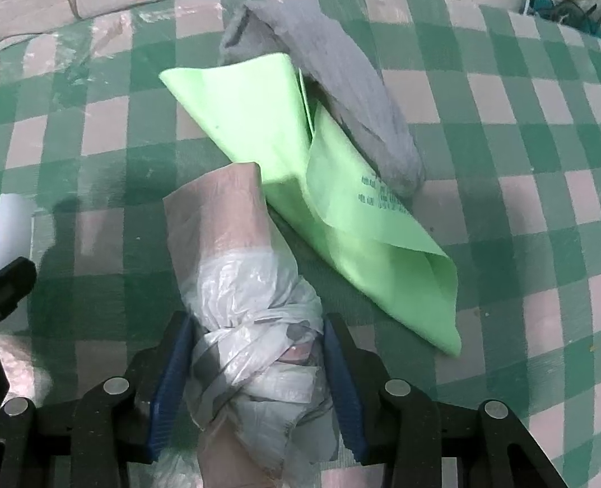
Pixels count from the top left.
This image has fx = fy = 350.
closer to camera (point column 523, row 165 vs the white tube at pixel column 13, row 226): white tube at pixel column 13, row 226
the grey cloth at pixel column 349, row 97 depth from viewpoint (inches): 5.7
closer to camera (point column 268, row 386 vs the light green sheet at pixel column 304, row 153): point column 268, row 386
point column 182, row 418 vs point column 339, row 355 nearer: point column 339, row 355
